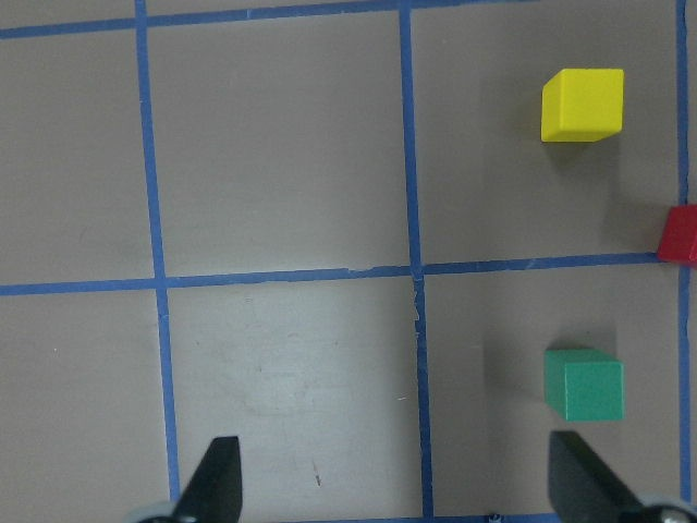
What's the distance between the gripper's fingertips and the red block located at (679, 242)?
roughly 0.383 metres
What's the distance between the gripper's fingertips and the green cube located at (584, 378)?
roughly 0.315 metres
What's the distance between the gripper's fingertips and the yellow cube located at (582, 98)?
roughly 0.351 metres
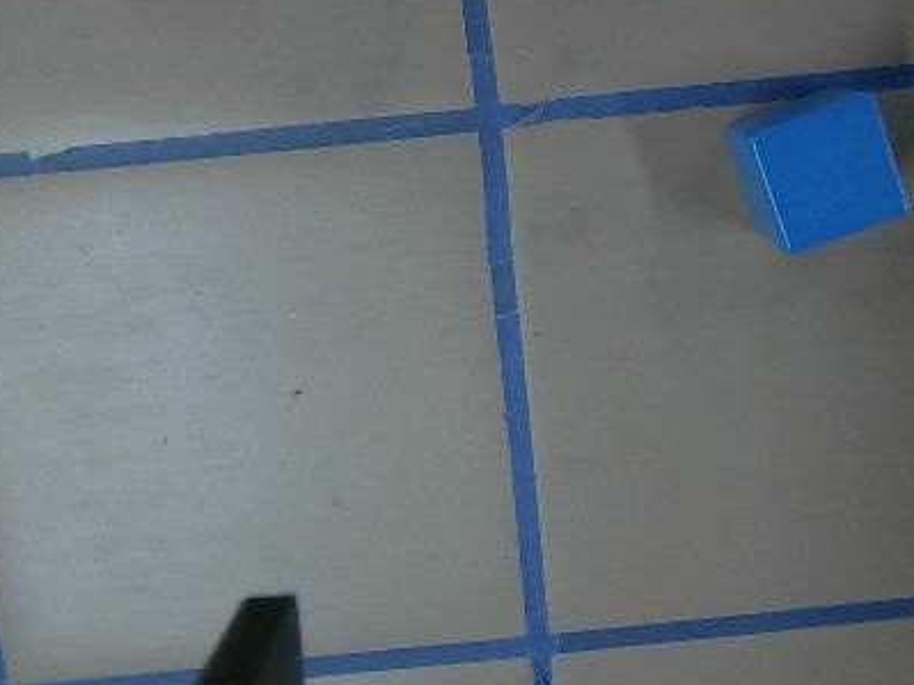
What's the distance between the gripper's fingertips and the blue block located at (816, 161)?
roughly 0.267 metres
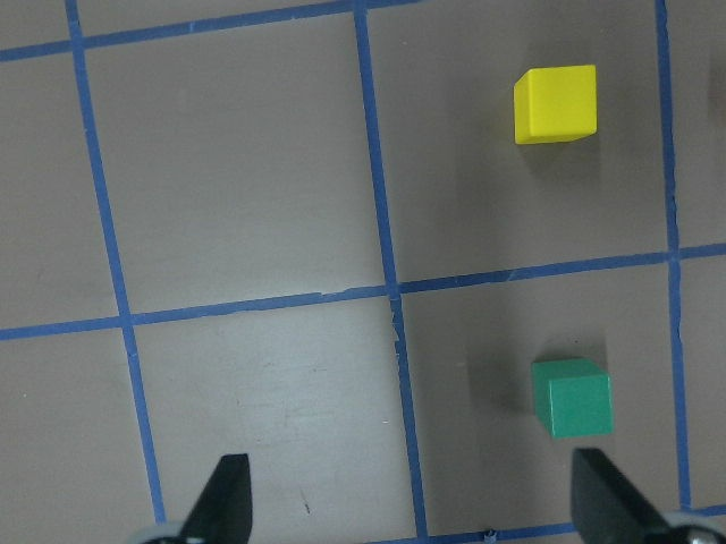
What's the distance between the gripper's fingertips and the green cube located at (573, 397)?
roughly 0.300 metres
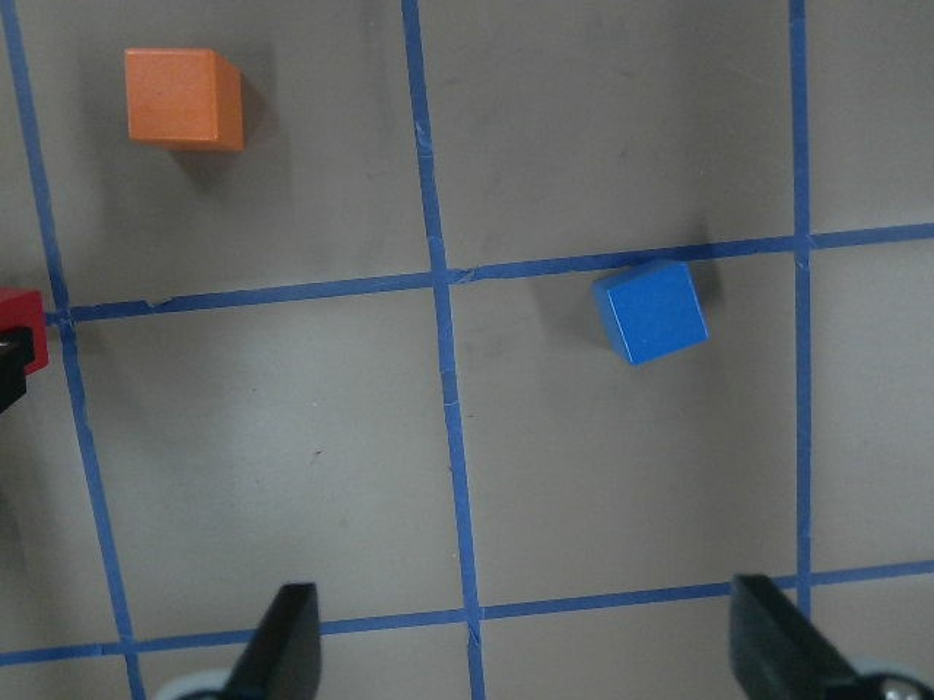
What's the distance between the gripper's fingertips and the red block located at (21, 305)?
roughly 0.371 metres
